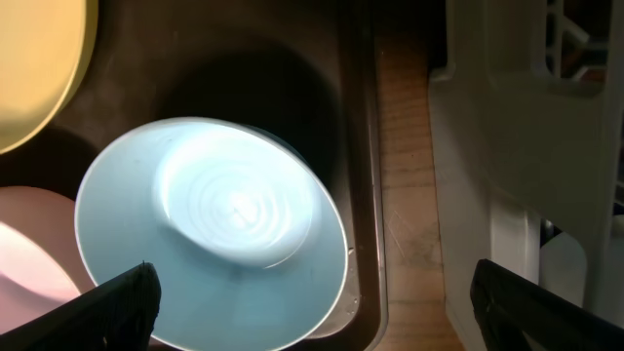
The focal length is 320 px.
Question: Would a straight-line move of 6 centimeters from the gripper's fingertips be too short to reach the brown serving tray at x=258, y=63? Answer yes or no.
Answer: Yes.

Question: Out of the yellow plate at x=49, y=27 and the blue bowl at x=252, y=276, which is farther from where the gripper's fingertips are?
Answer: The yellow plate.

